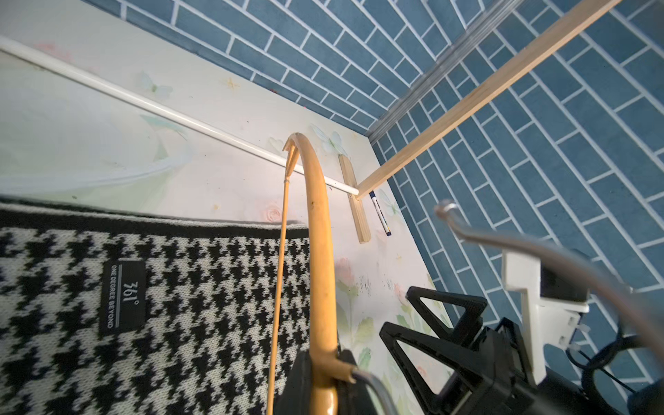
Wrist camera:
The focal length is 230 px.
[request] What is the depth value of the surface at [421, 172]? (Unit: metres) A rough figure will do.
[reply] 0.68 m
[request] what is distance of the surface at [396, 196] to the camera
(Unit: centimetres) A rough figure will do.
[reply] 73 cm
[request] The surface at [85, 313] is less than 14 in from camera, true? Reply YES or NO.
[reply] YES
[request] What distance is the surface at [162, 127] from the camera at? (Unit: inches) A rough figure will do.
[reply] 12 in
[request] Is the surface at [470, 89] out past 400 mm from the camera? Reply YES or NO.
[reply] YES
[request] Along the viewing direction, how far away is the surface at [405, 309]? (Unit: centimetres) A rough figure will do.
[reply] 47 cm
